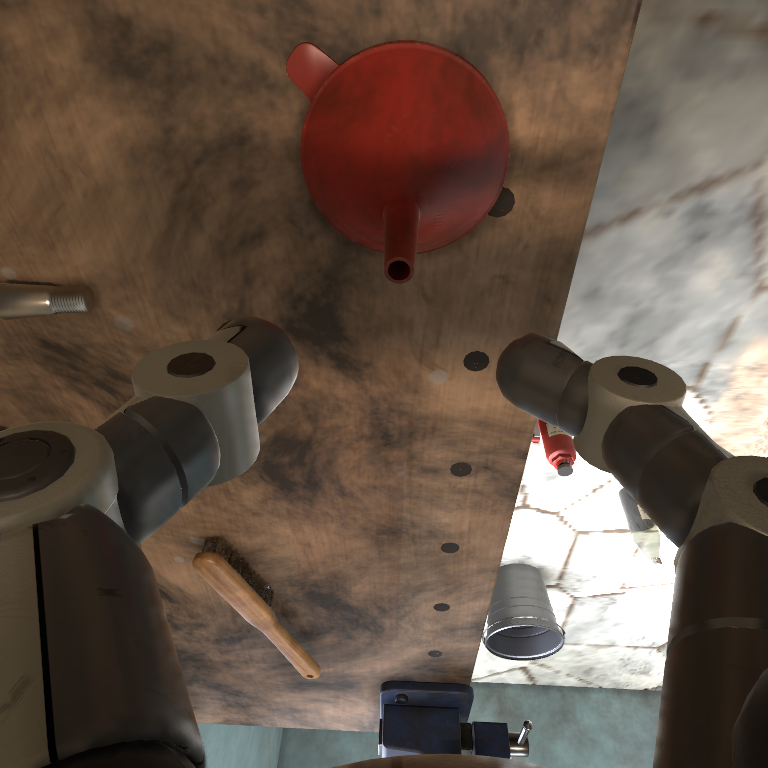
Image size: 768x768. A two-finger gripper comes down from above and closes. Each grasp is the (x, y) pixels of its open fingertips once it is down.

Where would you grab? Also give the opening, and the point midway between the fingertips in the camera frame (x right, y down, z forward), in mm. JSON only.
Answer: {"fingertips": [[344, 242], [456, 245]], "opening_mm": 49, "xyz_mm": [7, -62, 253]}

